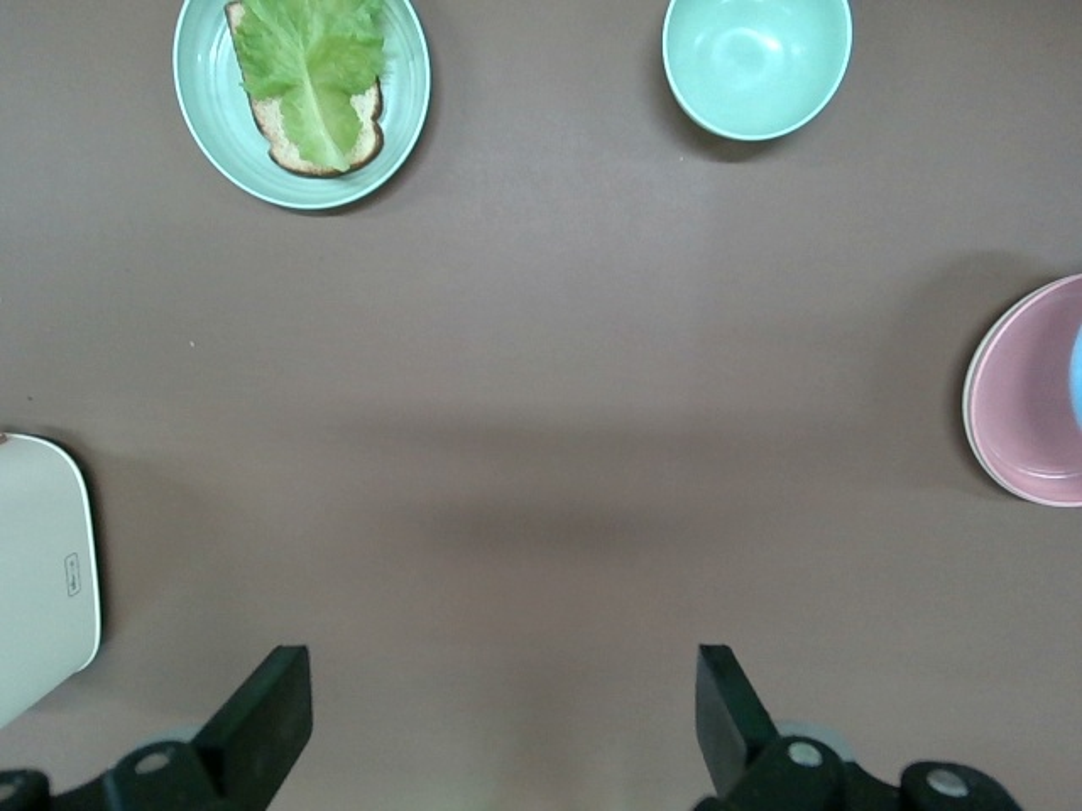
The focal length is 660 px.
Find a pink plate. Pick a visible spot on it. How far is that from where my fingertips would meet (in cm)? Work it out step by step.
Where the fingertips would meet: at (505, 660), depth ≈ 16.4 cm
Pink plate: at (1023, 431), depth ≈ 54.7 cm
Forward = object depth − fingertip depth = 54.7 − 16.4 = 38.3 cm
Right of the fingertips ≈ 41.2 cm
Down from the fingertips ≈ -4.6 cm
Straight-line distance = √(forward² + right² + down²) = √(38.3² + 41.2² + (-4.6)²) = 56.4 cm
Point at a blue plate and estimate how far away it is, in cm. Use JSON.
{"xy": [212, 97], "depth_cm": 52.1}
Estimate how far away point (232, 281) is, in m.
0.557
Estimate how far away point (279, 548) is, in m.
0.603
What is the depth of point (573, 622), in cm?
60.7
